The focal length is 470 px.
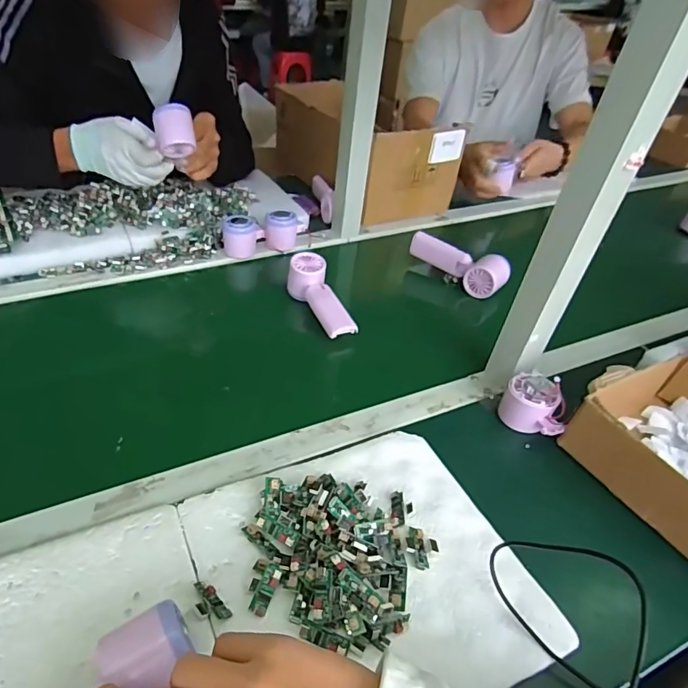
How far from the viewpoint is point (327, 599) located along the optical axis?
1.135 ft

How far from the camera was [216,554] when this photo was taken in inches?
15.21

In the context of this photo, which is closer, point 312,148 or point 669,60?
point 669,60

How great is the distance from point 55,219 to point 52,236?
3.5 centimetres

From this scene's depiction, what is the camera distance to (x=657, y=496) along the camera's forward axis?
1.537ft

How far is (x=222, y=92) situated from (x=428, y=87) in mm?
572

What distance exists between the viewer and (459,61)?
1298mm

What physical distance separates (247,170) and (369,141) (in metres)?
0.342

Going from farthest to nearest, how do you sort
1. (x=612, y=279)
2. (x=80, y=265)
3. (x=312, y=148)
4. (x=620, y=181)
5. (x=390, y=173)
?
(x=612, y=279) > (x=312, y=148) > (x=390, y=173) > (x=80, y=265) > (x=620, y=181)

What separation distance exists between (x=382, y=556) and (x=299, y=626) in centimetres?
9.3

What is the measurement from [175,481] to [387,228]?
2.178 ft

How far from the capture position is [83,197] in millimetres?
800

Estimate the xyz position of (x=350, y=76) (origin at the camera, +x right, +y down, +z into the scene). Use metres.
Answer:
(0.002, -0.389, 0.765)

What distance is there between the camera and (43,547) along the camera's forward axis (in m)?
0.368

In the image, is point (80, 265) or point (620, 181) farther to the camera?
point (80, 265)

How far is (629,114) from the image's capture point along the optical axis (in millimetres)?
443

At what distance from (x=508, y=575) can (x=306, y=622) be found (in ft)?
0.596

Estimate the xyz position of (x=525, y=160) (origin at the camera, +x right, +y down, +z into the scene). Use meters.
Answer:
(0.367, -0.367, 1.082)

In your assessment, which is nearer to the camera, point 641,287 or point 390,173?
point 390,173

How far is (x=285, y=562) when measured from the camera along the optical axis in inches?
14.64

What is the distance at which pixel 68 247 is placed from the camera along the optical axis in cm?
74.7

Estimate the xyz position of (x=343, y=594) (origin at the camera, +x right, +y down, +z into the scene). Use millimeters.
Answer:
(-1, 200, 351)

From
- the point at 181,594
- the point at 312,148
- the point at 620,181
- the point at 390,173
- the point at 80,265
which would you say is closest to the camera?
the point at 181,594
